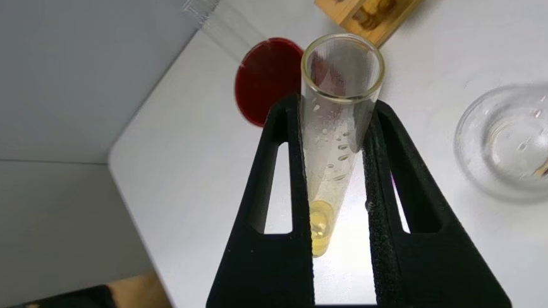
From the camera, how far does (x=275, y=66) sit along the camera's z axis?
38.6 centimetres

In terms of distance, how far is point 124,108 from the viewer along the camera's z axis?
602 millimetres

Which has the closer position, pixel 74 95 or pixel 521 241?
pixel 521 241

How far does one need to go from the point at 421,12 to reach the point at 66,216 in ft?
2.18

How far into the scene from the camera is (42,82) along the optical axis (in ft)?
1.62

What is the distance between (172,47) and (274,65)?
22.6 centimetres

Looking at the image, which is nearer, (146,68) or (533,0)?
(533,0)

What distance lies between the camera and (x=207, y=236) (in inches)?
20.35

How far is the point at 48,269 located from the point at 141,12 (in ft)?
1.97

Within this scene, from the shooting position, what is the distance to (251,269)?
0.08 meters

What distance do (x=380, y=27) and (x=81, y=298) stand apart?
1.20m

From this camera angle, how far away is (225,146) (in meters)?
0.51

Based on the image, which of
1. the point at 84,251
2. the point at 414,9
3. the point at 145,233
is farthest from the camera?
the point at 84,251

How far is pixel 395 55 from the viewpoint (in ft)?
1.27

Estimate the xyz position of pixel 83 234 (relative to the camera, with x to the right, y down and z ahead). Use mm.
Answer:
(-361, 152, 809)

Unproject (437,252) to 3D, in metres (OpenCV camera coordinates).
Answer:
(0.031, 0.018, 0.076)

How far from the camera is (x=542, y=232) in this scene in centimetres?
31.2

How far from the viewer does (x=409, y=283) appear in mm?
72

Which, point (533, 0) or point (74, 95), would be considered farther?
point (74, 95)

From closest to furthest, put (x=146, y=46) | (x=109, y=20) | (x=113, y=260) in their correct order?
(x=109, y=20) → (x=146, y=46) → (x=113, y=260)

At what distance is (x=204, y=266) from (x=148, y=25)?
0.31 m

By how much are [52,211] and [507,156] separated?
2.229 ft

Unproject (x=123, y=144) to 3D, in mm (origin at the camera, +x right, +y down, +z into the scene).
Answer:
(-226, -16, 627)
